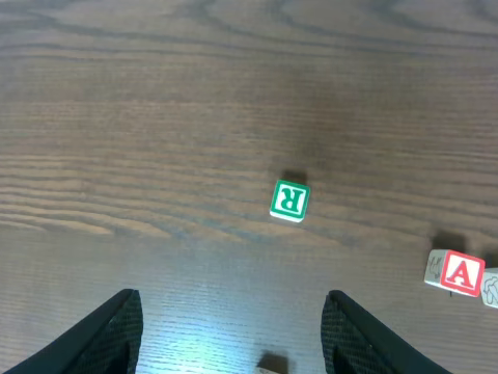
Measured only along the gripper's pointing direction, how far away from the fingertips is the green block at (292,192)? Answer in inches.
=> 7.6 inches.
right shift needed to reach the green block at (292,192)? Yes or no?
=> Yes.
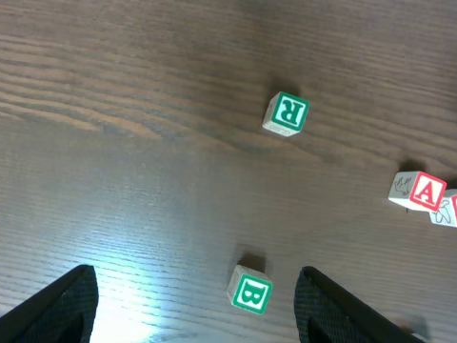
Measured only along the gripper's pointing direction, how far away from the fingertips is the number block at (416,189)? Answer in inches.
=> 6.9 inches.
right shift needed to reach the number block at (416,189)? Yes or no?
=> Yes.
